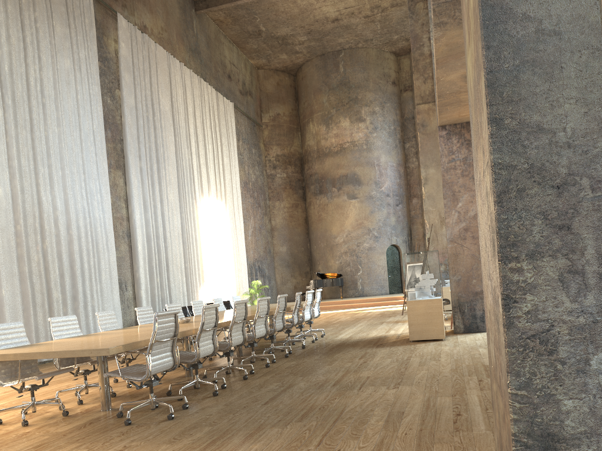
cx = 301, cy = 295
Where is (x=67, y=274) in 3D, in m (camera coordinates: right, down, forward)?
(-5.01, -0.45, 11.08)

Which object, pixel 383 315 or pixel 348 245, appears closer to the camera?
pixel 383 315

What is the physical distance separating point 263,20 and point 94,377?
17.2 m

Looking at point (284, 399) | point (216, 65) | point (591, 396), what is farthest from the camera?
point (216, 65)

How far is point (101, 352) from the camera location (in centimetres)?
447

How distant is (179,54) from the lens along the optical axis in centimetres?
1705

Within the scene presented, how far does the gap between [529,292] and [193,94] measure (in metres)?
17.4

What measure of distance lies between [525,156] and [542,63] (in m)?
0.37

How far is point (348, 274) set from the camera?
23.7 metres

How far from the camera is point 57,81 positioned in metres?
11.1

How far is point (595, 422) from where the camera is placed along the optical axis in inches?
81.7

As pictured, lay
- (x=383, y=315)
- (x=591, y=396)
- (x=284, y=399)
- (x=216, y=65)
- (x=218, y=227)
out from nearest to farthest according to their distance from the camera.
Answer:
1. (x=591, y=396)
2. (x=284, y=399)
3. (x=383, y=315)
4. (x=218, y=227)
5. (x=216, y=65)

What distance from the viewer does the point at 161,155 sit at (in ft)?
49.7

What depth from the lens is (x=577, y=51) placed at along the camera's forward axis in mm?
2032

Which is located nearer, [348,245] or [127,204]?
[127,204]

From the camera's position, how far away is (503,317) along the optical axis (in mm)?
2156

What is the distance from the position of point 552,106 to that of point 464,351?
5.76 m

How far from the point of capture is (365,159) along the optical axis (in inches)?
921

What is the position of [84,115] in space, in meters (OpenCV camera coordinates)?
(-5.00, -4.15, 11.96)

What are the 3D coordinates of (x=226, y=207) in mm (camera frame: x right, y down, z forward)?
(-2797, -3302, 19430)

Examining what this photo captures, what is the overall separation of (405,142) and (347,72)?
13.9 ft

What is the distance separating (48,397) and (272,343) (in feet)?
11.2

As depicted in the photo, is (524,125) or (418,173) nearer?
(524,125)
